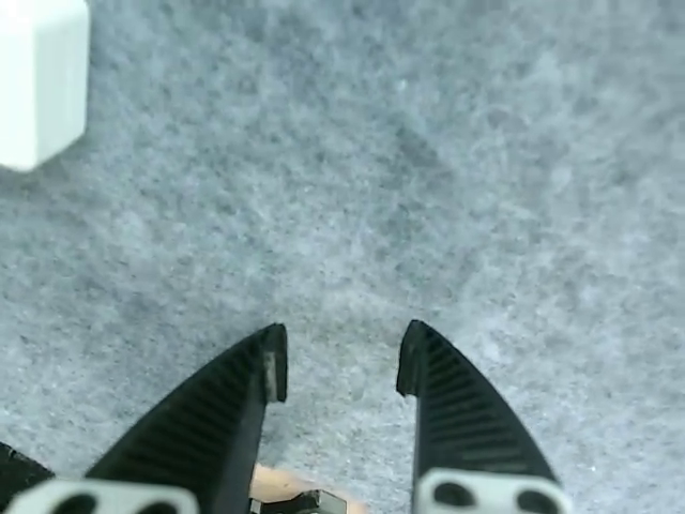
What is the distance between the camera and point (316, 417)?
about 6.1 inches

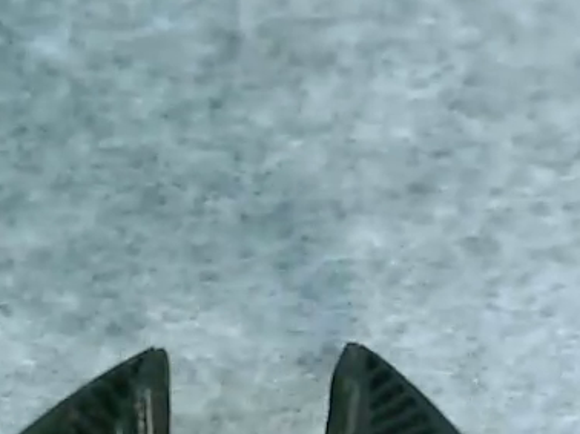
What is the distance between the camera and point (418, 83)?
about 4.5 inches

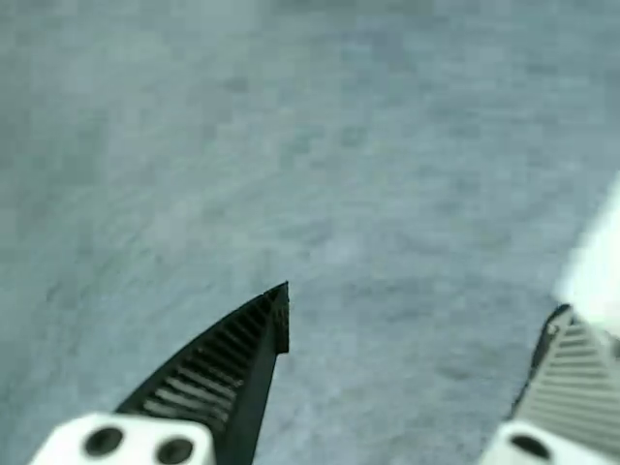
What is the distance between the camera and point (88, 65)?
about 6.0 inches

